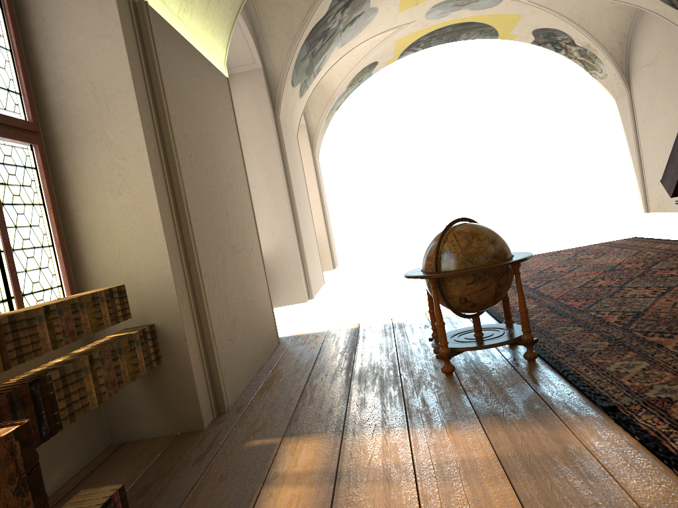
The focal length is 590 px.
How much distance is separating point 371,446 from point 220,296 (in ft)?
8.82

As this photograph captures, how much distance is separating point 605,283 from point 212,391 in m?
6.00

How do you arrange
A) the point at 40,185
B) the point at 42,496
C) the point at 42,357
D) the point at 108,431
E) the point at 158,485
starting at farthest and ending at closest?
the point at 108,431, the point at 40,185, the point at 42,357, the point at 158,485, the point at 42,496

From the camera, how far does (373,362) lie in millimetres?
6590

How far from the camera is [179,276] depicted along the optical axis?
5351mm

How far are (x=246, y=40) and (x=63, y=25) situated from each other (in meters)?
7.49

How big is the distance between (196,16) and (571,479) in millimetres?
6458

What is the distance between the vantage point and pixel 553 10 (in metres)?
18.5

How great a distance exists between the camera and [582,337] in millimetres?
5927

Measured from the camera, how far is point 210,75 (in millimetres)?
7528

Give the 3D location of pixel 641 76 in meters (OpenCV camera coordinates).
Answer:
(9.94, -6.22, 19.27)

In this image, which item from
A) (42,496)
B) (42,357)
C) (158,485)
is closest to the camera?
(42,496)

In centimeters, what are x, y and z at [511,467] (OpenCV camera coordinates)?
(102, 120, 348)

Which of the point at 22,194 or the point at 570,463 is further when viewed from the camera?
the point at 22,194

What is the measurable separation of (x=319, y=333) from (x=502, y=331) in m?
3.67

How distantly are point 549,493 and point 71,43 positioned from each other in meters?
5.06

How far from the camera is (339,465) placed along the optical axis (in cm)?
396

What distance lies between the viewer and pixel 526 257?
5459mm

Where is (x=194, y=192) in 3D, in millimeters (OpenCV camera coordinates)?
(-1469, -741, 5961)

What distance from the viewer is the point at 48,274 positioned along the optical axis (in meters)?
4.86

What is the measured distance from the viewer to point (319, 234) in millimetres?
20897

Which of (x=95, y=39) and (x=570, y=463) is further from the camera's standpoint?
(x=95, y=39)
